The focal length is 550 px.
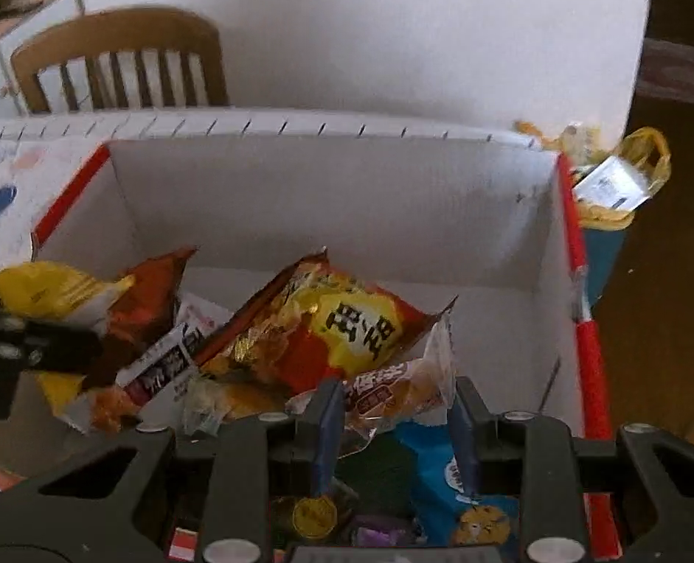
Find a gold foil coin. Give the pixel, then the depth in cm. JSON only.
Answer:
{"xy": [314, 515], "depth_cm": 21.7}

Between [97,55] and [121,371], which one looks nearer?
[121,371]

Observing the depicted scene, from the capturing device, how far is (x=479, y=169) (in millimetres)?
285

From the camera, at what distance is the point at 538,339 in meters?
0.297

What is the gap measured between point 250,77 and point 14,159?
2.523ft

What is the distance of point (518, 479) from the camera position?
0.300 ft

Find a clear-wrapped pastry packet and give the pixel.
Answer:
(400, 391)

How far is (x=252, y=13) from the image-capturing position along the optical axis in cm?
108.4

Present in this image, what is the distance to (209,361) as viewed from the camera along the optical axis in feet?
0.889

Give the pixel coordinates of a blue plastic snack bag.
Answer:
[460, 475]

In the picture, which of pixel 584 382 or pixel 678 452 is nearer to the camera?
pixel 678 452

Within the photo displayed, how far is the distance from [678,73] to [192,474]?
2.670m

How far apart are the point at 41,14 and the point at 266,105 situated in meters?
0.590

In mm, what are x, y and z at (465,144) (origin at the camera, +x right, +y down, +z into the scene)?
(61, -71, 277)

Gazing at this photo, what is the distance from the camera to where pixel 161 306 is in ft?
0.970

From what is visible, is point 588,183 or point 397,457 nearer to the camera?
point 397,457

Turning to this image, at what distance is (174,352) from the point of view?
27.1 centimetres

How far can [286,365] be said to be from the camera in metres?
0.262

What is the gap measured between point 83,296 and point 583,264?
19.6 cm

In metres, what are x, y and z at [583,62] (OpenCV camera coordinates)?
(0.486, -0.457, 1.010)
